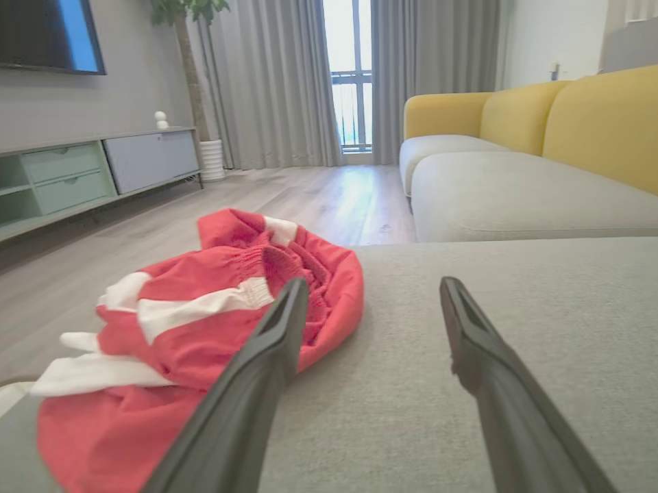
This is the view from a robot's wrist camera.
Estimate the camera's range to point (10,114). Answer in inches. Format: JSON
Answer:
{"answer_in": 75.4}
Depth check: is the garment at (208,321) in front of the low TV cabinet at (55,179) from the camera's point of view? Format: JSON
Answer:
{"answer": true}
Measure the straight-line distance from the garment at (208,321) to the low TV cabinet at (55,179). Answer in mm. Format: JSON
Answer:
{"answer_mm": 2033}
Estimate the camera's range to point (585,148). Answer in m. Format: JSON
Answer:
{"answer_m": 1.133}
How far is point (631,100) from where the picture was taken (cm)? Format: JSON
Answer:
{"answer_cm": 88.8}
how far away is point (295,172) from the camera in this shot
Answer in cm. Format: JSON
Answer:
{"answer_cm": 351.1}
